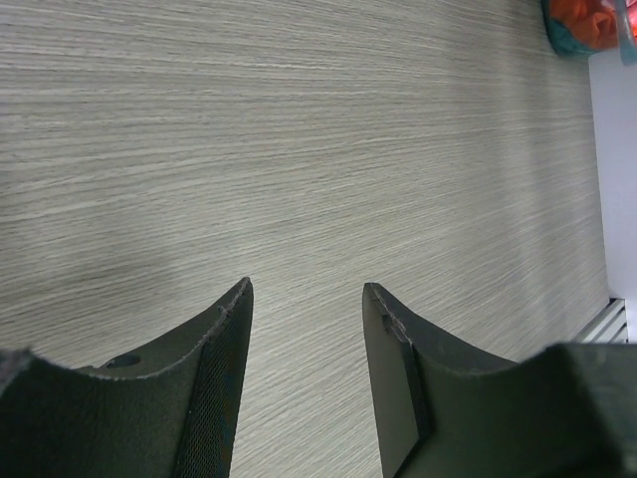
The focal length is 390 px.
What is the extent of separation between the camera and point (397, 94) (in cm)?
31.2

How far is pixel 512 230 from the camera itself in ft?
1.388

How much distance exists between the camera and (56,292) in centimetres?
16.9

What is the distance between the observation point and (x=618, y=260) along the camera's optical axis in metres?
0.635

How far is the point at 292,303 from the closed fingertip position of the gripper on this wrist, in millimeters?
99

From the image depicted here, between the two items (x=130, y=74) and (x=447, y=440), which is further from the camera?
(x=130, y=74)

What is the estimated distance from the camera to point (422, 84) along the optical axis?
0.331 metres

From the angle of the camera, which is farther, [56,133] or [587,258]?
[587,258]

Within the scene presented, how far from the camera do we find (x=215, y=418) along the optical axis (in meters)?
0.090

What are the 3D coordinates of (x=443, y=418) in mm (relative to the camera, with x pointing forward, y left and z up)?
(61, -19, -28)

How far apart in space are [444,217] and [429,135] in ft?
0.238

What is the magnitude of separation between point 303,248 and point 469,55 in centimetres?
27.6

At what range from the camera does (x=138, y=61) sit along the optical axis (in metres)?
0.191

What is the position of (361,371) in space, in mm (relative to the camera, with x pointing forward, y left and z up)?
(281, -30, -94)

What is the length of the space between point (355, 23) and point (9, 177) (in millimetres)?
239

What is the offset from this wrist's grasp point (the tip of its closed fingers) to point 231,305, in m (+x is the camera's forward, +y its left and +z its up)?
(-0.035, 0.022, -0.001)

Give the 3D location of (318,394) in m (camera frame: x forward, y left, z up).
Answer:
(0.257, 0.000, -0.101)

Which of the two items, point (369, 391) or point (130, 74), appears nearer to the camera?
point (130, 74)

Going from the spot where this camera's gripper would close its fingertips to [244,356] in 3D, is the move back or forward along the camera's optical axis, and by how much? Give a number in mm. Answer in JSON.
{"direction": "back", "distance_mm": 21}

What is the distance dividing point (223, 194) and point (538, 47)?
468 millimetres

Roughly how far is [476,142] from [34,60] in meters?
0.352

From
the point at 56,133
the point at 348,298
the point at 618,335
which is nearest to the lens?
the point at 56,133

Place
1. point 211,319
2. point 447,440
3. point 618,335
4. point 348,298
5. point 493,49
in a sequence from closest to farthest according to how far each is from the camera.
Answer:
point 447,440 → point 211,319 → point 348,298 → point 493,49 → point 618,335

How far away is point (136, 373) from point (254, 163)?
0.590 feet

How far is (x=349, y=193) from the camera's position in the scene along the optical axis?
0.277m

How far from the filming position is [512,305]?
42.1 cm

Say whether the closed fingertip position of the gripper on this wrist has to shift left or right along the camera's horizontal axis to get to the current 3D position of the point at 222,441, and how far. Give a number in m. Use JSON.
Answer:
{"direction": "left", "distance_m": 0.021}
